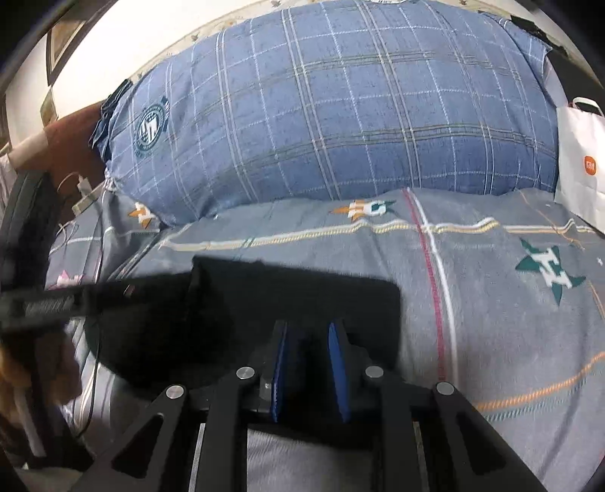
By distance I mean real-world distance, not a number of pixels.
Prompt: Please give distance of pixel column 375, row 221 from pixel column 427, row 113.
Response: About 23.8 cm

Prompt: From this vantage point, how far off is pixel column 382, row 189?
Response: About 39.2 cm

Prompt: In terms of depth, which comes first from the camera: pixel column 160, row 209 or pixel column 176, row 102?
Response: Pixel column 176, row 102

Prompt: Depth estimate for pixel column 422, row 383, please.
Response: About 13.4 cm

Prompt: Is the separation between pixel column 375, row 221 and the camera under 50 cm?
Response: Yes

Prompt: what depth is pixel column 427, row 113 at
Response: About 29.3 cm

